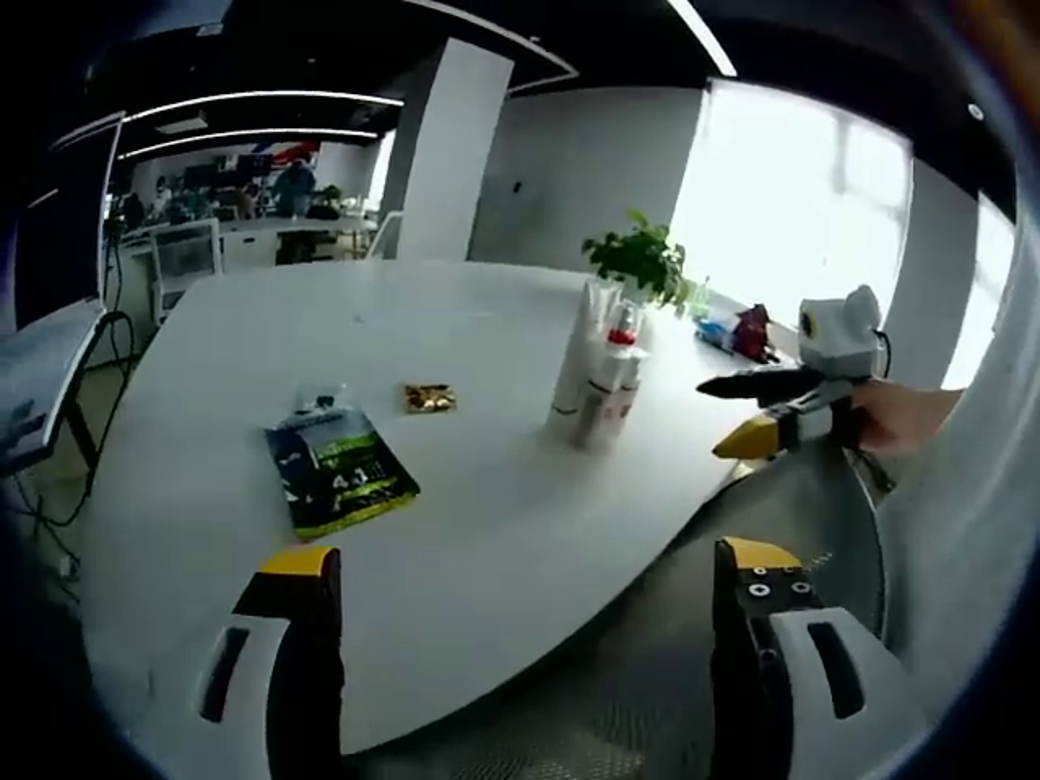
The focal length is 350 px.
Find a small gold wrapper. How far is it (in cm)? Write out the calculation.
Position in the image: (424, 398)
Opposite edges: (405, 398), (454, 398)
Size in pixels = 454 − 405 = 49 px
True size ≈ 6.2 cm
Depth = focal length × true size ÷ size in pixels = 350 × 6.2 ÷ 49 = 44.3 cm
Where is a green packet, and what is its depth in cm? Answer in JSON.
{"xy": [342, 472], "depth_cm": 27.6}
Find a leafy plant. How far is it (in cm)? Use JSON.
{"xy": [644, 255], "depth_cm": 102.9}
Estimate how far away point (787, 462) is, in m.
0.282
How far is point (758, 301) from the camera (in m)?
2.008
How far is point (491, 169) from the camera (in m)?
3.381
